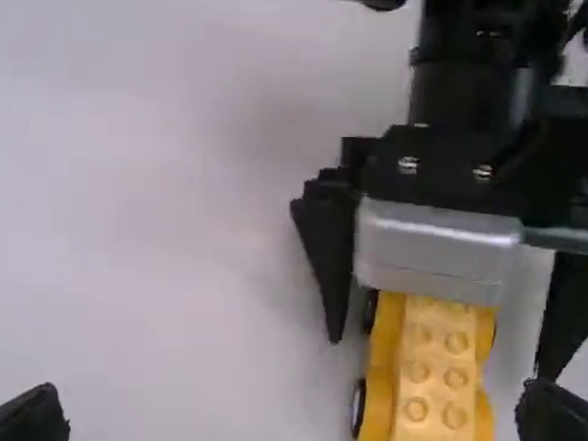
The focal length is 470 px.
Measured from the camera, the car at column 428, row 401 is 19.2 centimeters away.
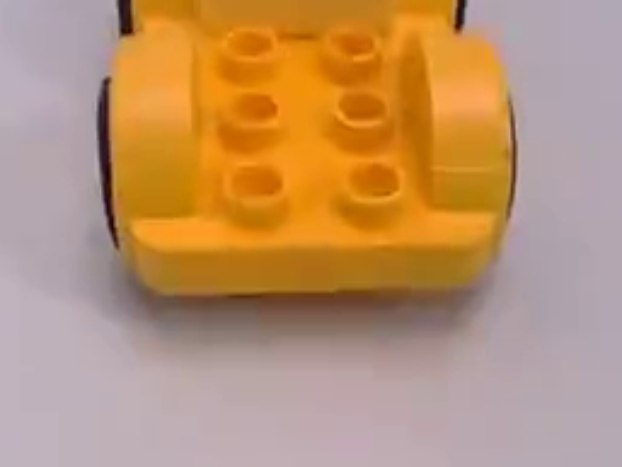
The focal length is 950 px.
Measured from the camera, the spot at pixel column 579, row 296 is 15.4 centimeters away.
